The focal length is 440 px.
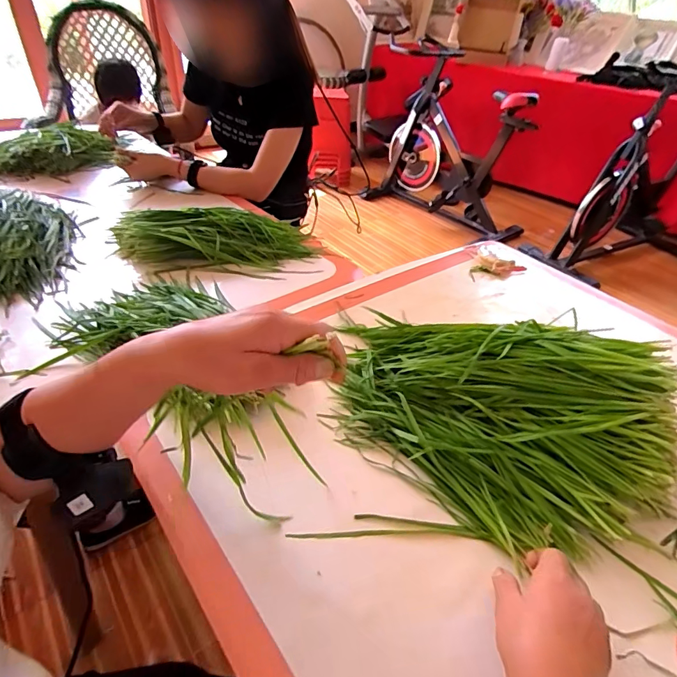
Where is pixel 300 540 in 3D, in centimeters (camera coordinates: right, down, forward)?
(-3.5, 18.8, 40.9)

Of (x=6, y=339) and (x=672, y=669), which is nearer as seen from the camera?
(x=672, y=669)

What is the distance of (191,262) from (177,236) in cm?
4.8

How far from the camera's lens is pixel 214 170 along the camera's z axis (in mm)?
1016

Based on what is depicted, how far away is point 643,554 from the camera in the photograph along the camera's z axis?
413 mm

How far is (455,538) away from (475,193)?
2488 millimetres

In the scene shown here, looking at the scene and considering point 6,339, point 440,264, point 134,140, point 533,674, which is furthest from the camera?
point 134,140

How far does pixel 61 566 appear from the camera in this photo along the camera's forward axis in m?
0.911

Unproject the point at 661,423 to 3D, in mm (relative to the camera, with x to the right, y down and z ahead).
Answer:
(323, 85, 439)

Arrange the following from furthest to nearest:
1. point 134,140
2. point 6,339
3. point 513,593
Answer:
point 134,140, point 6,339, point 513,593

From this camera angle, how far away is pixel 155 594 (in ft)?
3.311

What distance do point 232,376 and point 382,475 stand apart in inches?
9.59

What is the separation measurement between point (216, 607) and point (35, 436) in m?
0.198

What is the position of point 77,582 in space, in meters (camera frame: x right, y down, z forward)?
(-0.545, 0.509, 0.916)

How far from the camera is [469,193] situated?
256.7 cm

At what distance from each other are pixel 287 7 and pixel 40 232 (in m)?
0.702

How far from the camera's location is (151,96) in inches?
74.66

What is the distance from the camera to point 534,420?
46.6cm

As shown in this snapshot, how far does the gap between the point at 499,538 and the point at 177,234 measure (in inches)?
25.95

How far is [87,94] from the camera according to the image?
1.848m

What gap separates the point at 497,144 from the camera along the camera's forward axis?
233.3 centimetres

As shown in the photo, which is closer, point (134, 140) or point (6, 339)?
point (6, 339)

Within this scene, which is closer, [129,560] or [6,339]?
[6,339]
